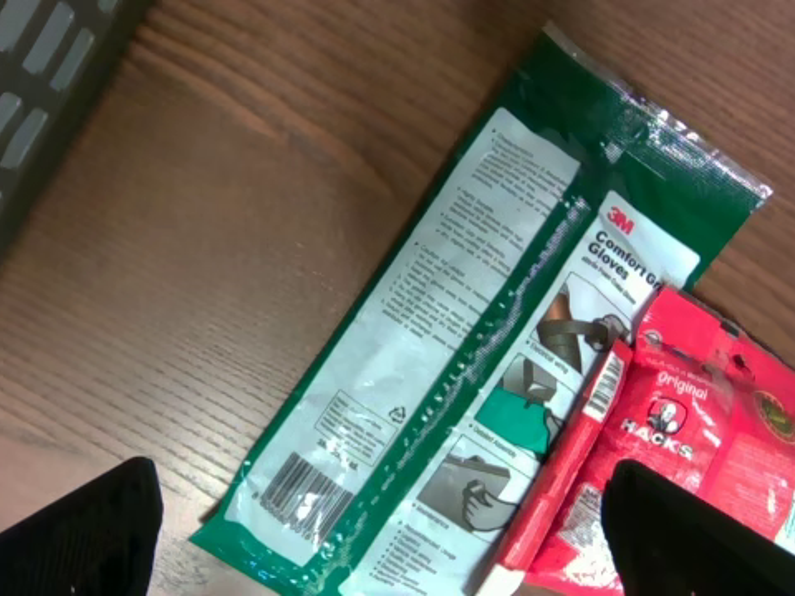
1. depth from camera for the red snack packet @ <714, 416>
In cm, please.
24.8
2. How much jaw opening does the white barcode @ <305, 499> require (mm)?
37
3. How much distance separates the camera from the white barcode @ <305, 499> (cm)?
25.9
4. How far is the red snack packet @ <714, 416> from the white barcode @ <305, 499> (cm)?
19.6
